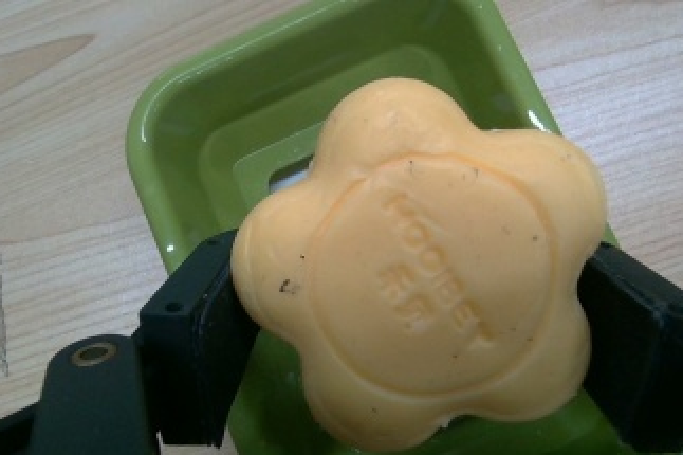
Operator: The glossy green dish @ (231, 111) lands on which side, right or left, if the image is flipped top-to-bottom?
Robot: left
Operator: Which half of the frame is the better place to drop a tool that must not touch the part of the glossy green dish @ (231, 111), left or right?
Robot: right
